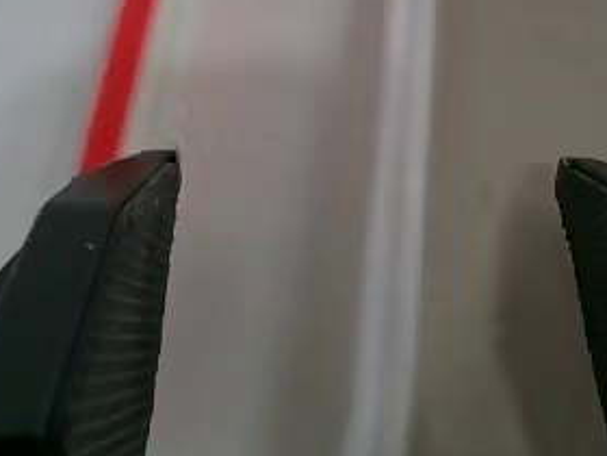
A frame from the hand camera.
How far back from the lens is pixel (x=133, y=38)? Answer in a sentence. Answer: Pixel (x=133, y=38) sits about 13.0 cm away.
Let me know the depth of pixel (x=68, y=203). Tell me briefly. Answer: Roughly 7.9 cm.
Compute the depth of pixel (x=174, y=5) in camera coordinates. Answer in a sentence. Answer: The camera is 13.2 cm from pixel (x=174, y=5).
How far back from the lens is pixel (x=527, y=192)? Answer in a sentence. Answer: Pixel (x=527, y=192) sits about 10.6 cm away.
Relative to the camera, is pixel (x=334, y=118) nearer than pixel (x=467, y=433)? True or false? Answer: False
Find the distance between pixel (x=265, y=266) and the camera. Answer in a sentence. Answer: The depth is 11.1 cm.
